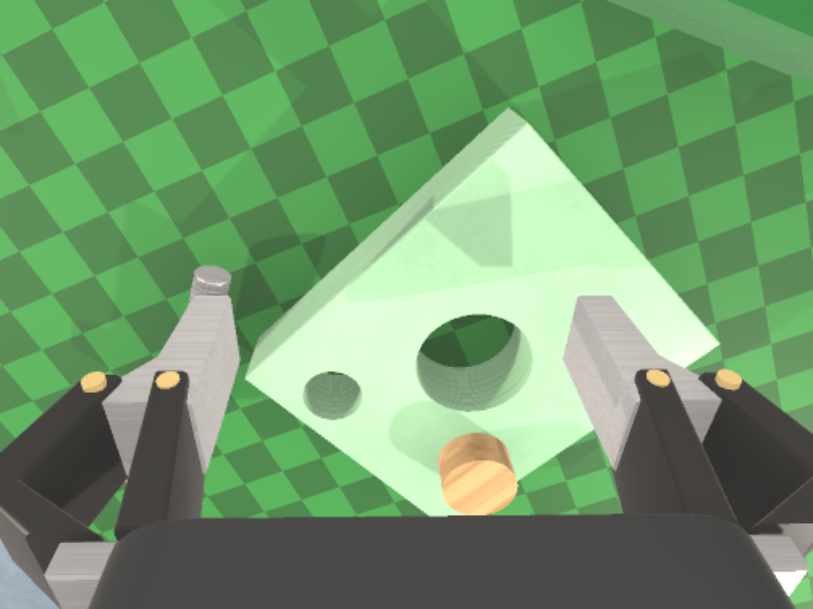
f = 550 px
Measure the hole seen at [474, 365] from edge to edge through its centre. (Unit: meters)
Roughly 0.04m.
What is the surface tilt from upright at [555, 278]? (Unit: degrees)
Roughly 90 deg.
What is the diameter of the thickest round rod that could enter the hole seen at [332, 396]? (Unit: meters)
Roughly 0.02m.
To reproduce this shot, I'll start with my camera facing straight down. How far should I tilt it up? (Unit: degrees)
Roughly 30 deg.
